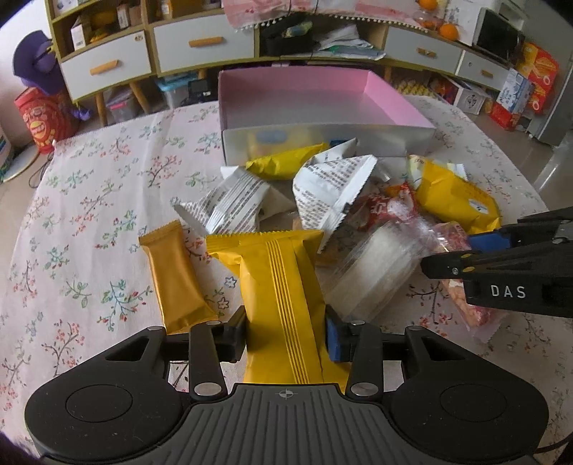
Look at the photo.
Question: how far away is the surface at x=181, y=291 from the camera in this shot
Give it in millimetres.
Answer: 184 mm

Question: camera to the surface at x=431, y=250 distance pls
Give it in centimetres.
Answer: 17.5 cm

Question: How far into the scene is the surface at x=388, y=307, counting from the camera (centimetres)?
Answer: 18.8 cm

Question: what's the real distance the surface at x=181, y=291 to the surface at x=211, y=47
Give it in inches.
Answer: 37.8 in

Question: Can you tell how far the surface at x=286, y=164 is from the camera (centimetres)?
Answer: 22.1 cm

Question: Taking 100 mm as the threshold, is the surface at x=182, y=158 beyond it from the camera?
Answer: yes

